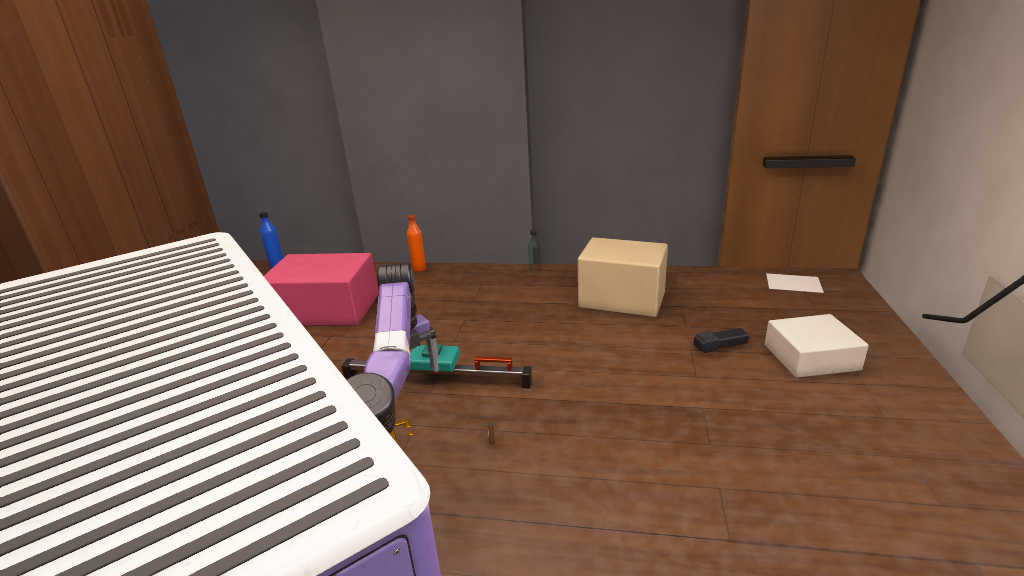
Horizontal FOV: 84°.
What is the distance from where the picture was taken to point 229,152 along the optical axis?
10.623 feet

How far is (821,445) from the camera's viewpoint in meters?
1.362

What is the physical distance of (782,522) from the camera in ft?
3.850

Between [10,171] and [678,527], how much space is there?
6.717 feet

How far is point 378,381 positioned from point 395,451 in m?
0.587

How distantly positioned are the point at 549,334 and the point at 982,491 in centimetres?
114.7

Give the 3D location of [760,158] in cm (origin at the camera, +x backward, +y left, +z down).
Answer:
(-261.1, -114.7, -59.8)

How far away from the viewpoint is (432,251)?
3.088m

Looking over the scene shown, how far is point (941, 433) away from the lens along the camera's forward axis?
137.3cm

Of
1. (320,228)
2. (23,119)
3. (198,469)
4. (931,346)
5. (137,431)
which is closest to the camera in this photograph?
(198,469)

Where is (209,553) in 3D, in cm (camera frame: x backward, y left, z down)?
(-37.9, 20.2, 17.8)

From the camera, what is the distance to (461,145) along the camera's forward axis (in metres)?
2.793

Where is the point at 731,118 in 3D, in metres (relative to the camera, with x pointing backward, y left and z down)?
(-2.721, -1.055, -0.815)

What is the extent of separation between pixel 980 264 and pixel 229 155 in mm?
3527

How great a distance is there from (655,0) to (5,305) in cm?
259.1

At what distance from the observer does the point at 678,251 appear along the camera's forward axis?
10.068 feet

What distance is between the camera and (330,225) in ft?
10.981

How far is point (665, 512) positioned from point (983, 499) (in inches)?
26.26

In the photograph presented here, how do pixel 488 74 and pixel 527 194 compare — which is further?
pixel 527 194

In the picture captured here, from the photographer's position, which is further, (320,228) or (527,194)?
(320,228)

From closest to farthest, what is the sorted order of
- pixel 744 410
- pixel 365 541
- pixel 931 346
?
pixel 365 541
pixel 744 410
pixel 931 346

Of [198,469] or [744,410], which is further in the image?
[744,410]

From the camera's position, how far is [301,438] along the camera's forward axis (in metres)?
0.473
